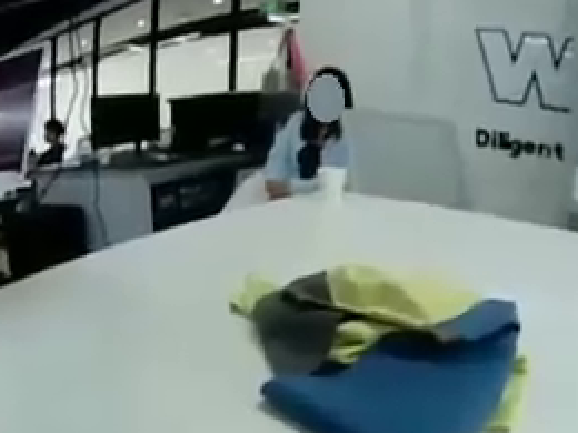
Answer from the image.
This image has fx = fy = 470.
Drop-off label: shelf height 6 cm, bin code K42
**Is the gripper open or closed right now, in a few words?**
Can't tell, no gripper visible

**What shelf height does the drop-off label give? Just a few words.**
6 cm

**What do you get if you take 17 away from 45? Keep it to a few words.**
28

**The garment at (385, 367) or the spot at (323, 238), which one's closer?**
The garment.

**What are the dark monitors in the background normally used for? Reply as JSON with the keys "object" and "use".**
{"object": "monitor", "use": "displaying output from a computer"}

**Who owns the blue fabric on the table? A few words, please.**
Can't tell from the photo

**What's the camera depth reading for the spot at pixel (230, 141) in cm? No need to be exact.**
304cm.

